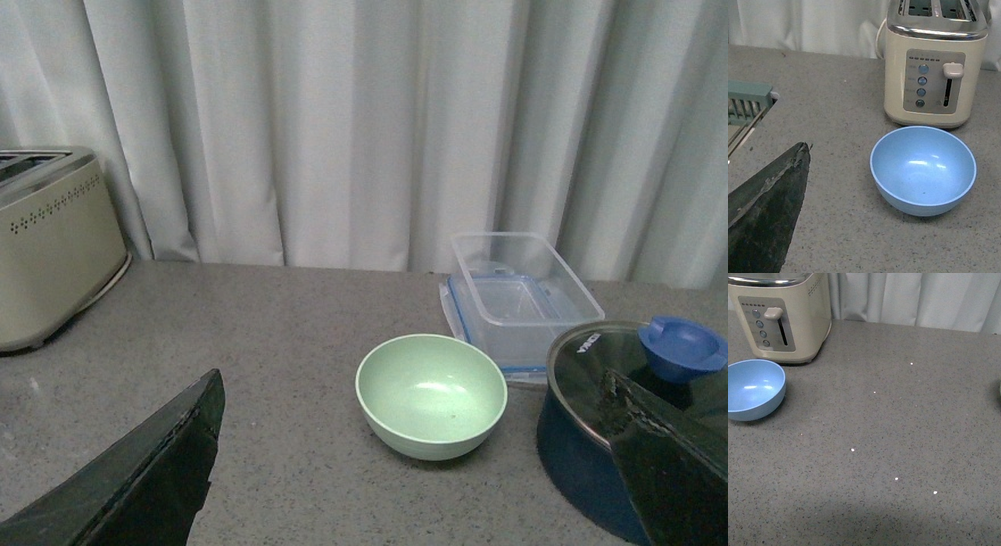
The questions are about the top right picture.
Q1. How far ahead of the fingertips is the blue bowl at (922, 169), measured along the gripper's pointing direction (mm)?
A1. Roughly 257 mm ahead of the tips.

Q2. on the wrist cam picture how far up or down is the blue bowl at (922, 169) from where the fingers aim
[mm]
A2. You need 249 mm down.

